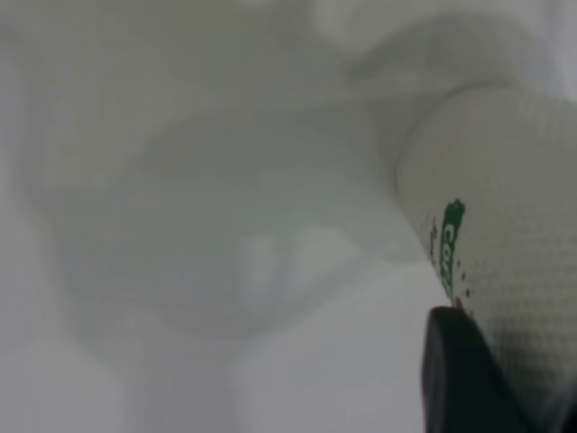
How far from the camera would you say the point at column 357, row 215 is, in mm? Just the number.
225
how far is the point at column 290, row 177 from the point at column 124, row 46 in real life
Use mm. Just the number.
74
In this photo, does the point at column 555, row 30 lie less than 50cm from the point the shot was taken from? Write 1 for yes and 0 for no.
1
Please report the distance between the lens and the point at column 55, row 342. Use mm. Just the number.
226
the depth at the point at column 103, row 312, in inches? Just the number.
8.8
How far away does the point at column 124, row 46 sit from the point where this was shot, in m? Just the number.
0.180
